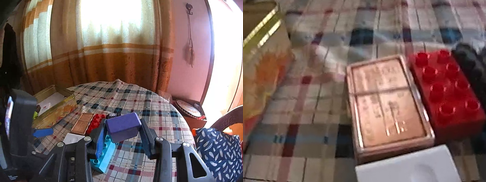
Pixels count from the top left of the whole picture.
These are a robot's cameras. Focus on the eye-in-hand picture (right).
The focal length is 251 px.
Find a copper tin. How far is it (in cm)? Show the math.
Location: (388, 107)
Edge pixels: (351, 114), (420, 99)
Span in pixels = √((420 − 351)² + (114 − 99)²) = 71 px
Actual span ≈ 4.1 cm
Distance from the camera = focal length × actual span / span in pixels = 251 × 4.1 / 71 = 14.5 cm
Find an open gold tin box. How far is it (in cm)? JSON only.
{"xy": [245, 91], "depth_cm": 13.7}
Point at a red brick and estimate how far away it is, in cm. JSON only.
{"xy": [447, 93], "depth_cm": 14.6}
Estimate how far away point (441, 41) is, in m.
0.20
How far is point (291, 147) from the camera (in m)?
0.15
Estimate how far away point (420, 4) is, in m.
0.24
